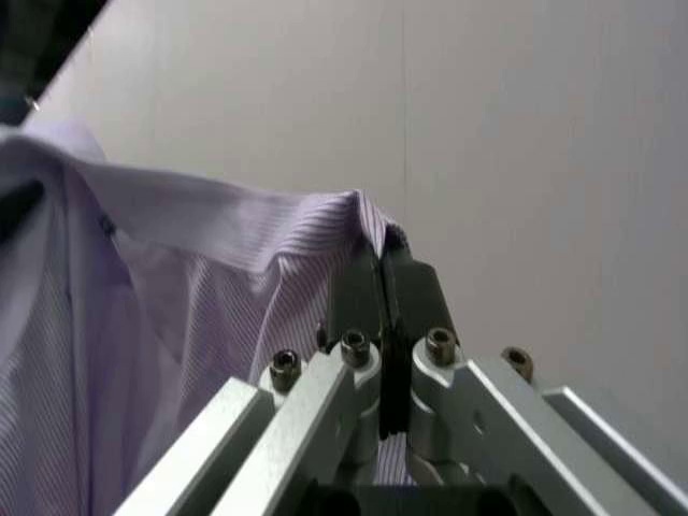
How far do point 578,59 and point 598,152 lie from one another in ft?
0.341

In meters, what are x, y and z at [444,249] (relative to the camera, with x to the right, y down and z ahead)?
(0.177, -0.011, 0.591)

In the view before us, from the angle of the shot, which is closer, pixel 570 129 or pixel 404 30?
pixel 570 129

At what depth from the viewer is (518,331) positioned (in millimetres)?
519

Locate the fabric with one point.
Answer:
(216, 280)

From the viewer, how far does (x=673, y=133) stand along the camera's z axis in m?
0.413

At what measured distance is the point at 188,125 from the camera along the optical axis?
3.817ft

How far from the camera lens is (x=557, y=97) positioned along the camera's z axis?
49.3 centimetres

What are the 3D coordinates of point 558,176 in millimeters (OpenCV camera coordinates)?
(308, -87, 487)

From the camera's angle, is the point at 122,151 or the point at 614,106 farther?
the point at 122,151

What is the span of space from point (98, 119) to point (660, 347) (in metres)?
2.149

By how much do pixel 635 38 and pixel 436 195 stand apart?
295mm

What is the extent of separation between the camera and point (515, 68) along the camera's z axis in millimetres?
531

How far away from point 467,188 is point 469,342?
18.8 centimetres

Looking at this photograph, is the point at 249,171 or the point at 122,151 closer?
the point at 249,171

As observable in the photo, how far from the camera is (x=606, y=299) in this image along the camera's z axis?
45.1cm

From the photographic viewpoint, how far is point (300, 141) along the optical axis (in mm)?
819

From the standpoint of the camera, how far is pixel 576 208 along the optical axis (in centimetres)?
47.3
